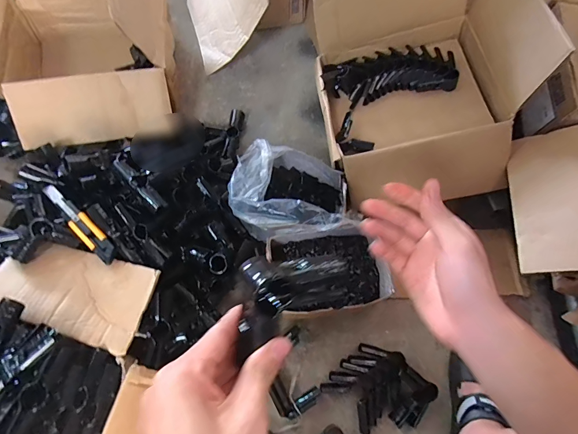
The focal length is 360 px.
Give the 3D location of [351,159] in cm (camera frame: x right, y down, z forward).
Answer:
(12.2, -11.1, 69.2)

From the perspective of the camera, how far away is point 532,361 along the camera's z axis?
0.286m

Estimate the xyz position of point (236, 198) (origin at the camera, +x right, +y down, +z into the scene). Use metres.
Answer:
(-0.096, -0.033, 0.652)

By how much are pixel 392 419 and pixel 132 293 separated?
1.618 ft

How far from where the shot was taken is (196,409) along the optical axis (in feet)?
0.669

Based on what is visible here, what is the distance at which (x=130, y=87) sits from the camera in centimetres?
74.9

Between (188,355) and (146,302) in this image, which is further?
(146,302)

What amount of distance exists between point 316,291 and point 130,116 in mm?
530

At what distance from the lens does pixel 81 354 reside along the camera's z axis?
51.5 centimetres

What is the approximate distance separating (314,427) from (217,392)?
48.6 cm

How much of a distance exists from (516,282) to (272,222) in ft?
1.691

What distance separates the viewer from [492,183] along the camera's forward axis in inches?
26.76

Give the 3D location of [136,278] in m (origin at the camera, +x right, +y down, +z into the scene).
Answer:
(-0.251, 0.100, 0.587)

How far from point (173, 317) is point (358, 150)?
1.551 ft

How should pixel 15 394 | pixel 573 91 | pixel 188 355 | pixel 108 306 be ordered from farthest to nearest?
pixel 573 91 → pixel 108 306 → pixel 15 394 → pixel 188 355

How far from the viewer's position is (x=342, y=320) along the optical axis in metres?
0.687

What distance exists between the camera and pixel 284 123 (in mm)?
886

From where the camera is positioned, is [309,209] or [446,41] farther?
[446,41]

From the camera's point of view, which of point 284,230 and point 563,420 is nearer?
point 563,420

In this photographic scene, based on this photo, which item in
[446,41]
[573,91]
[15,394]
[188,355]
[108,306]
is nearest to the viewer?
[188,355]

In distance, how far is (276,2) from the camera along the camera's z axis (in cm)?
92.7

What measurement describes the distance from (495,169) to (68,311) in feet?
2.545

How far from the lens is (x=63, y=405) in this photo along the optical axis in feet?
1.601
